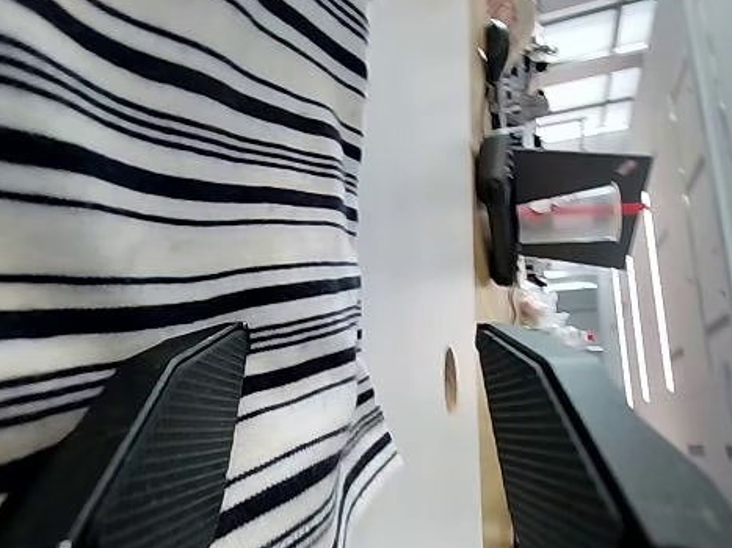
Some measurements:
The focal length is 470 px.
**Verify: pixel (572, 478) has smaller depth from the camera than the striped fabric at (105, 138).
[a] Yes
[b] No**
[a] Yes

